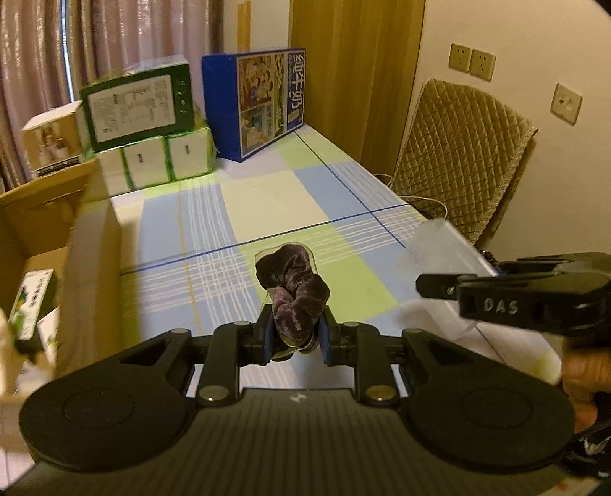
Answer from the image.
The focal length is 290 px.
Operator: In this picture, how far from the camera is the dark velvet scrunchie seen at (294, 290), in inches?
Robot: Roughly 5.8 in.
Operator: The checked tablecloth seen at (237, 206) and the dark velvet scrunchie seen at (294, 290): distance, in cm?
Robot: Just about 34.4 cm.
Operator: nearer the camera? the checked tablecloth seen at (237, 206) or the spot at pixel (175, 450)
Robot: I'd say the spot at pixel (175, 450).
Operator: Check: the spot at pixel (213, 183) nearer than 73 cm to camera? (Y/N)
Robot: Y
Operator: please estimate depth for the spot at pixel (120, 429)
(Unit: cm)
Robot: That's 4.1 cm.
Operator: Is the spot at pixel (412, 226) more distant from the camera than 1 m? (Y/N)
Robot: N
